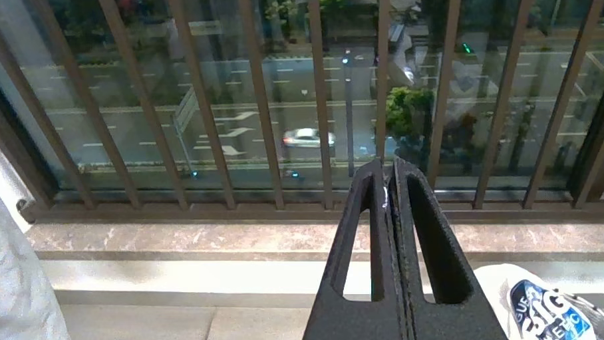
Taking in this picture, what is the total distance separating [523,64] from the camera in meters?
0.86

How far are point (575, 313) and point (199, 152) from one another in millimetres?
900

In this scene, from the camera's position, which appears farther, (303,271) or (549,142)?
(303,271)

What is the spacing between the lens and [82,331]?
1349mm

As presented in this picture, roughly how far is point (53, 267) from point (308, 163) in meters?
0.83

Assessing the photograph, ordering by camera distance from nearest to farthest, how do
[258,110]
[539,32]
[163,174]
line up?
1. [539,32]
2. [258,110]
3. [163,174]

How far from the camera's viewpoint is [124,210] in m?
1.25

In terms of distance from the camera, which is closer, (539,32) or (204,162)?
(539,32)

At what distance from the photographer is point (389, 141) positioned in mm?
1030

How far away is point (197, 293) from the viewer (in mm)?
1328

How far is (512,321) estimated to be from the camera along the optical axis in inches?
29.09

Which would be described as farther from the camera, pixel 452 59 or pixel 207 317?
pixel 207 317

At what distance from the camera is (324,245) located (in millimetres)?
1120

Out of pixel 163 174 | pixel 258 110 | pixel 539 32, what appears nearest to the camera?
pixel 539 32

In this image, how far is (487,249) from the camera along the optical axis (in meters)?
1.06

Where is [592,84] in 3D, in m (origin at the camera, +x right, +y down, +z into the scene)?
(0.626, -0.186, 0.879)

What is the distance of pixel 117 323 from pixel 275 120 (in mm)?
834

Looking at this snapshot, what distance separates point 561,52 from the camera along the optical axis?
0.83 m

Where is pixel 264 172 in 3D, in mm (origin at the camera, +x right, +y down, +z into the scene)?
(-95, 8, 1131)

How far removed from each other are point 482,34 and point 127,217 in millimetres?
1023

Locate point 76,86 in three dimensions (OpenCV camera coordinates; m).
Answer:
(-0.481, -0.179, 0.992)

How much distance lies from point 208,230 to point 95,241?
1.011ft

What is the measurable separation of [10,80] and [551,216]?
133.5cm
